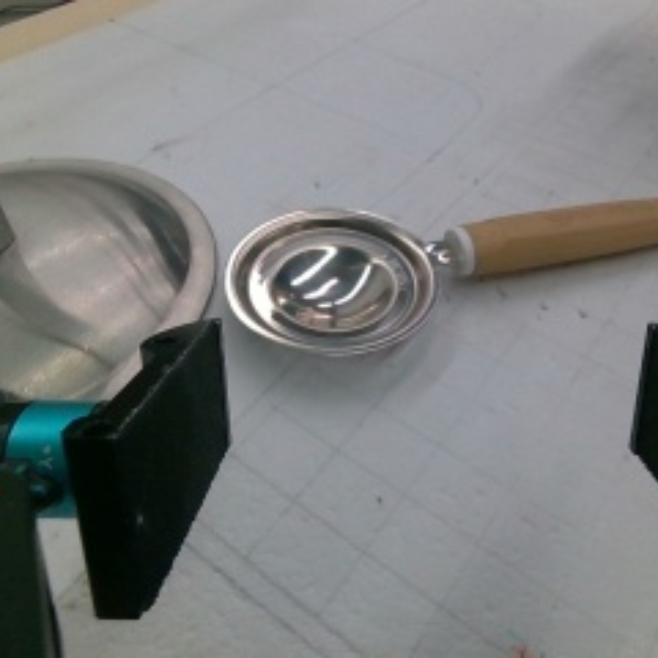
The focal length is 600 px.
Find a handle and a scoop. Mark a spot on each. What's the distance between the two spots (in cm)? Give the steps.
Handle: at (516, 242), depth ≈ 21.7 cm
Scoop: at (330, 270), depth ≈ 21.2 cm
Gap across the image ≈ 6.8 cm
Depth gap = 21.7 - 21.2 = 0.5 cm
Straight-line distance = √(gap across the image² + depth gap²) = √(6.8² + 0.5²) = 6.8 cm
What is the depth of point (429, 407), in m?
0.188
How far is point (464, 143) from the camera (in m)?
0.289
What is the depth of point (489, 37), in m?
0.370
